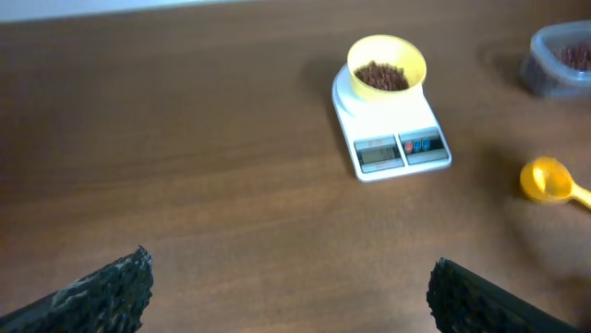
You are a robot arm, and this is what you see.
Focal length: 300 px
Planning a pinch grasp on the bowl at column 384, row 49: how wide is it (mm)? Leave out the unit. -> 117
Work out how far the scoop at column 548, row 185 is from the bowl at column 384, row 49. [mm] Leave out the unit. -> 322
